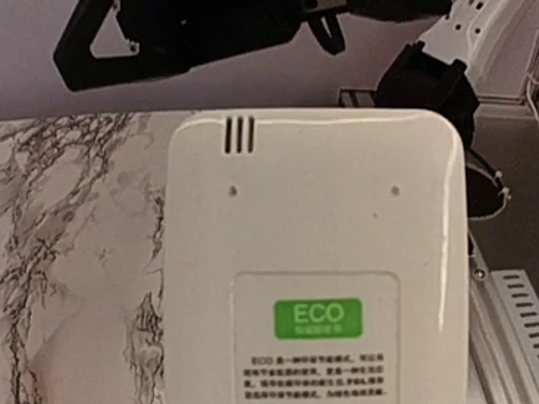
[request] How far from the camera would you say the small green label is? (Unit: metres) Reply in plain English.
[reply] Roughly 0.084 meters.
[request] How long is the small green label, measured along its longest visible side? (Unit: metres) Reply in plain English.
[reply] About 0.015 meters.
